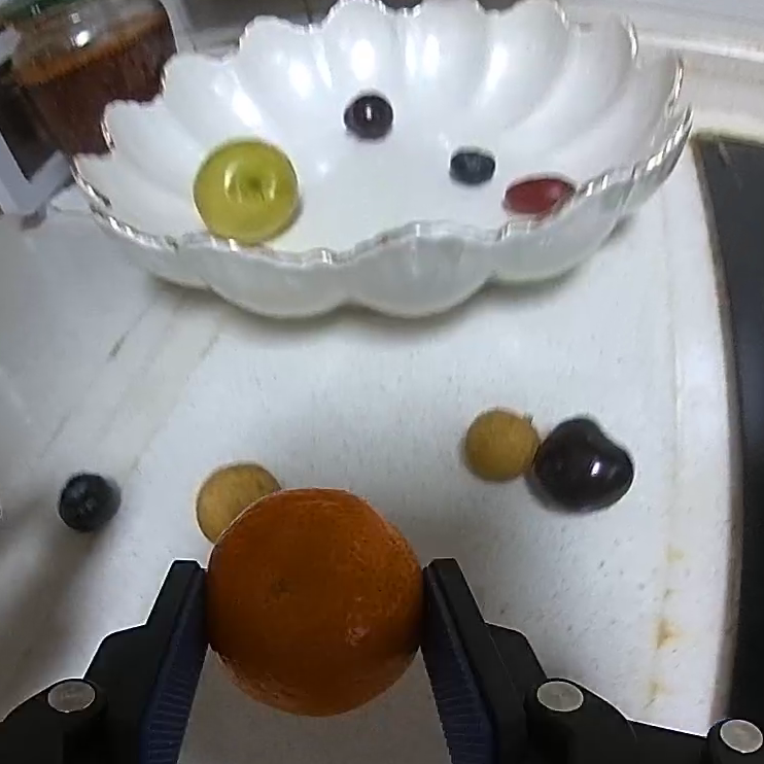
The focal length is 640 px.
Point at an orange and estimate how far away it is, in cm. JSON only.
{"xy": [312, 586], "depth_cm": 10.6}
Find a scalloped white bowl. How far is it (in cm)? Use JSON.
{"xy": [523, 83], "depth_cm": 32.1}
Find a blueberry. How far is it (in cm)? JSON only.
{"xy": [89, 497], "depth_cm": 21.3}
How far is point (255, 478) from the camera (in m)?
0.193
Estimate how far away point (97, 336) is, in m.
0.294
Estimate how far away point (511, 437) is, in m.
0.183
